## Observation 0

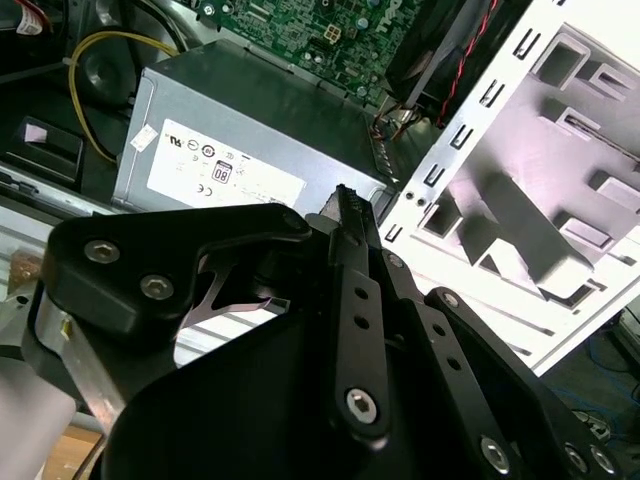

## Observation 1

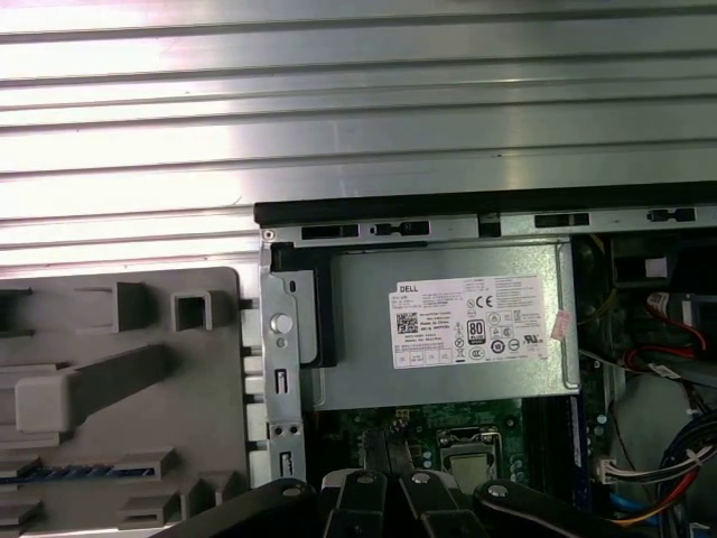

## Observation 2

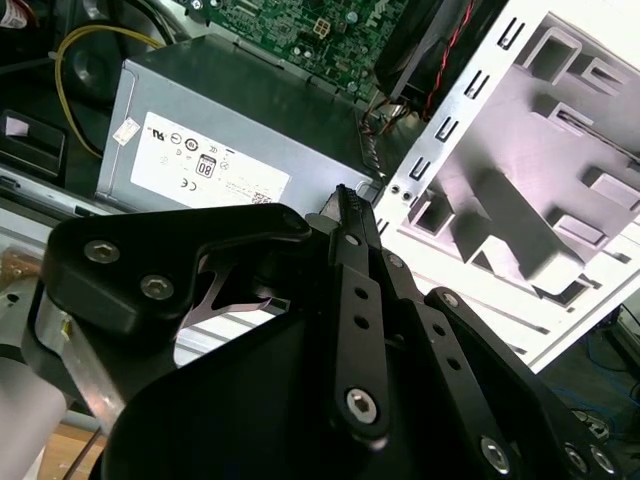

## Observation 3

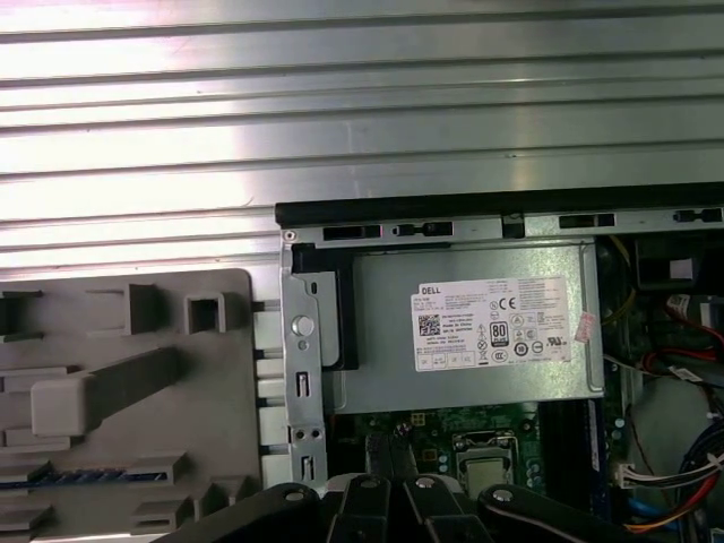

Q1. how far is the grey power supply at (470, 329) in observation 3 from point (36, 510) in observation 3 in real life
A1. about 37.4 cm

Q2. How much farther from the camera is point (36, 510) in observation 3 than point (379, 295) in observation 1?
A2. 13.4 cm

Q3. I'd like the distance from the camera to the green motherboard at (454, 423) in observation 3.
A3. about 35.6 cm

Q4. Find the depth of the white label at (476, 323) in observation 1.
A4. about 21.9 cm

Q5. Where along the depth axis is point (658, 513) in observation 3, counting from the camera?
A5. about 32.4 cm

